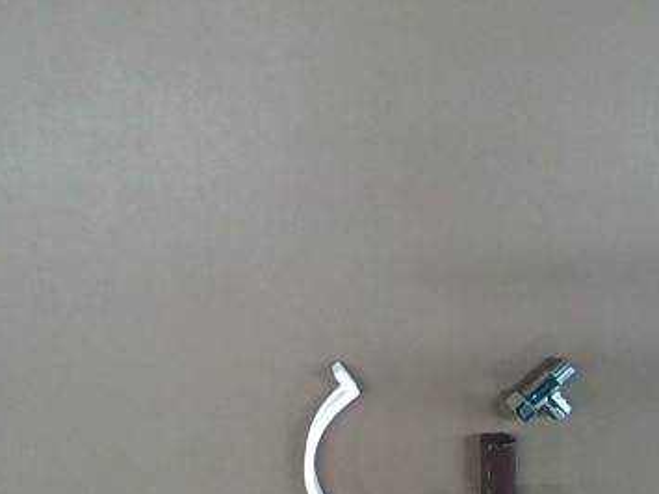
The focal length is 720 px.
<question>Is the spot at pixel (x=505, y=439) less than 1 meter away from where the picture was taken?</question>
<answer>yes</answer>
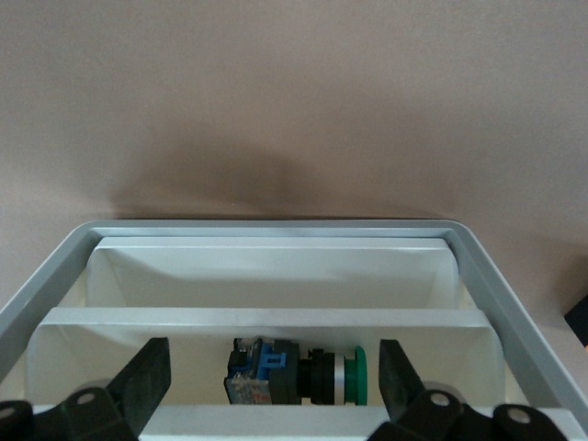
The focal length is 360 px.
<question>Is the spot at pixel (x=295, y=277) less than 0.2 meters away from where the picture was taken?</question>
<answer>no</answer>
